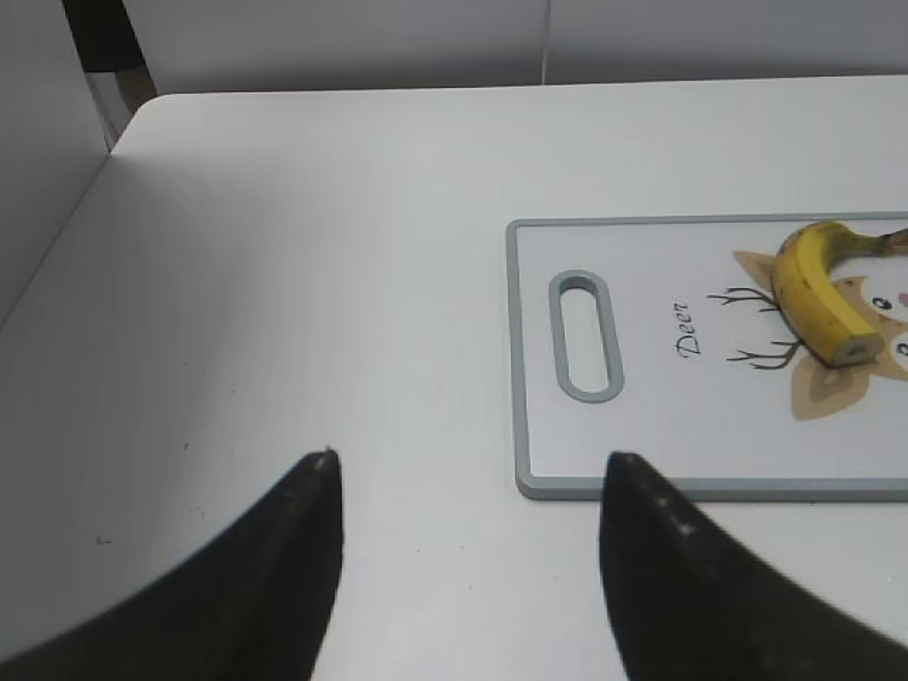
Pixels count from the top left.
Along the gripper's forward direction, how far do the fingertips have left to the banana? [centimetres]
Answer: 28.4 cm.
Give the lateral move that would center the gripper on the banana. [centimetres]
Answer: Right: 21.5 cm.
